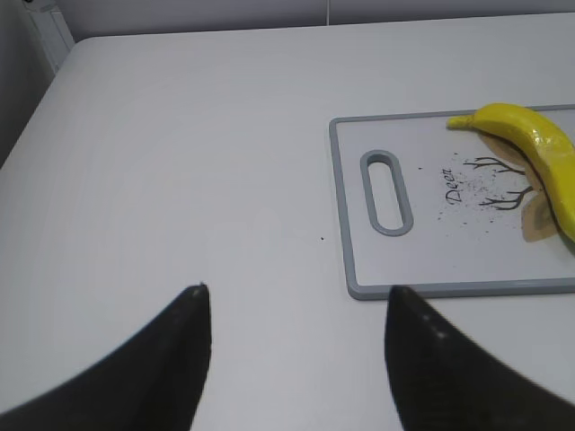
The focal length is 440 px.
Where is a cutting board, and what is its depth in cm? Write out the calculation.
Pixel: (465, 238)
Opposite edges: (338, 209), (546, 200)
Span in pixels = sqrt((546 - 338)^2 + (209 - 200)^2) = 208 px
True span: about 19.2 cm
Depth = focal length * true span / span in pixels = 440 * 19.2 / 208 = 40.6 cm
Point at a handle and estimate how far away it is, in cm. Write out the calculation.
Pixel: (378, 156)
Opposite edges: (365, 198), (406, 188)
Span in pixels = sqrt((406 - 365)^2 + (198 - 188)^2) = 42 px
True span: about 4.1 cm
Depth = focal length * true span / span in pixels = 440 * 4.1 / 42 = 43.0 cm
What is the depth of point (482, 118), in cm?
46.2
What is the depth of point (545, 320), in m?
0.348
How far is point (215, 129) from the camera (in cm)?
51.1
